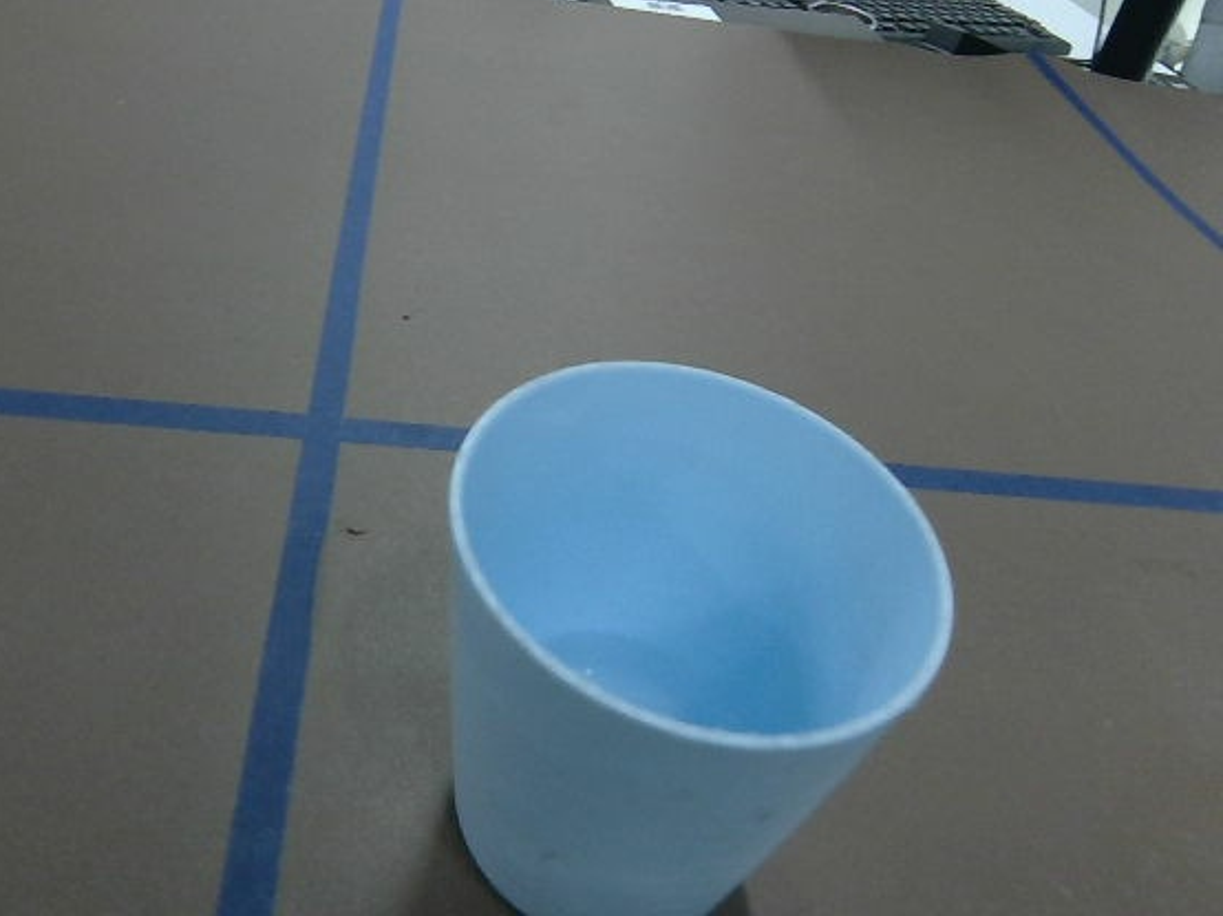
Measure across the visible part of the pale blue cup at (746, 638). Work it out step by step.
True size ≈ 7.3 cm
Edges: (453, 638), (948, 638)
Apparent size = 948 - 453 = 495 px
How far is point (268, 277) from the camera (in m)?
0.330
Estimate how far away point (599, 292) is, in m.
0.350
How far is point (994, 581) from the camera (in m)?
0.267
